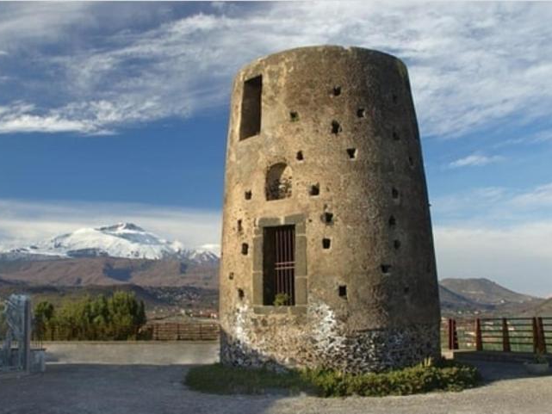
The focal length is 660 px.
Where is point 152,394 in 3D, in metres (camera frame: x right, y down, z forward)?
(-3.10, 4.73, 16.54)

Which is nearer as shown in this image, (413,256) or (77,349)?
(413,256)

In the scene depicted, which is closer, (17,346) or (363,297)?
(363,297)

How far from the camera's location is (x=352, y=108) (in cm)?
1896

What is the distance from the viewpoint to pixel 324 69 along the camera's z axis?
1931cm

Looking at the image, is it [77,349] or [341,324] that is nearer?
[341,324]

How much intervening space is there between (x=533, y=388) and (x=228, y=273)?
9.11 m

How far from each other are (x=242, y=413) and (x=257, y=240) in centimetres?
648

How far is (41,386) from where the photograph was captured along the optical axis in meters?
18.2

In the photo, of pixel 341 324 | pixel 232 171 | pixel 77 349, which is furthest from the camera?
pixel 77 349

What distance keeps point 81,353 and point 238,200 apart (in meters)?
12.3

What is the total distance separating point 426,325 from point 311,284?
3647 millimetres

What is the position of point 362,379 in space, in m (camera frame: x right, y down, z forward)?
(2.19, 4.38, 16.63)

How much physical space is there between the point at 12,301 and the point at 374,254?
12666 millimetres

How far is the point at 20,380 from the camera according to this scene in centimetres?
1982

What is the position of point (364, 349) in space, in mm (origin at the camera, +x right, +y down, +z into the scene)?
(2385, 3819, 17580)

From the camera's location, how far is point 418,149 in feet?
66.7

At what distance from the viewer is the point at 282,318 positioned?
18.3 meters

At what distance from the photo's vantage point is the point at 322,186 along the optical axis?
1845cm

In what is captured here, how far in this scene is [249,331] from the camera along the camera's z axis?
1900 cm

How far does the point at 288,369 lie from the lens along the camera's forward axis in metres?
17.9

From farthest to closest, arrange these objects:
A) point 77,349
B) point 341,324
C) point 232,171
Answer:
point 77,349 > point 232,171 > point 341,324

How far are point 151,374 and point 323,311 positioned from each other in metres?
6.82
